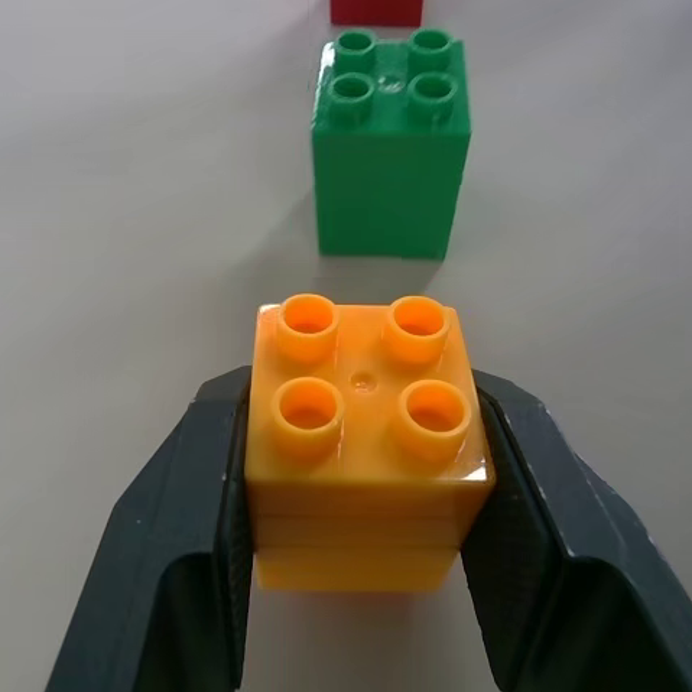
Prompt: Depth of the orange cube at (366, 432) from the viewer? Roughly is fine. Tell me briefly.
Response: The estimated depth of the orange cube at (366, 432) from the camera is 7 cm.

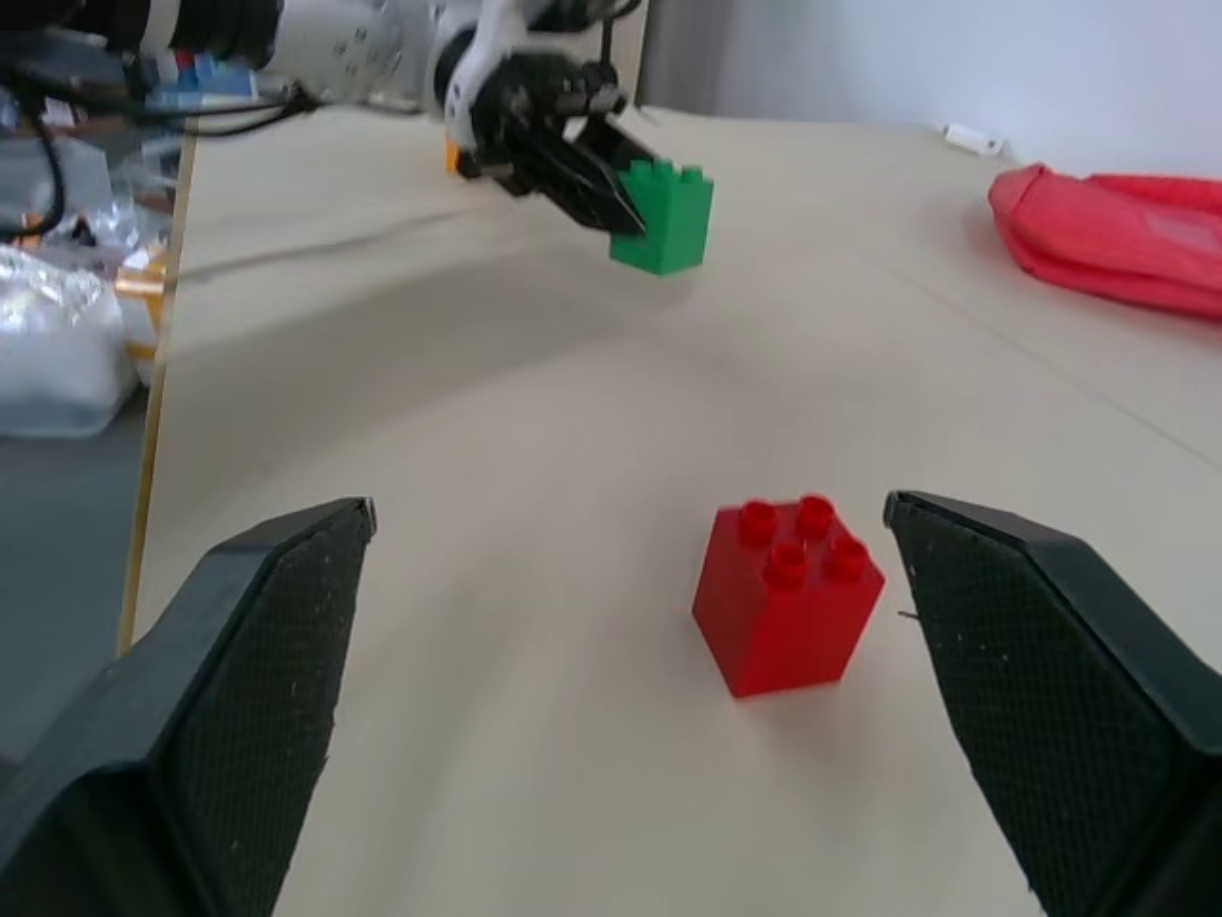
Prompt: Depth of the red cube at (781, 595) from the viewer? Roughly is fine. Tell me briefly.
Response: The estimated depth of the red cube at (781, 595) from the camera is 17 cm.

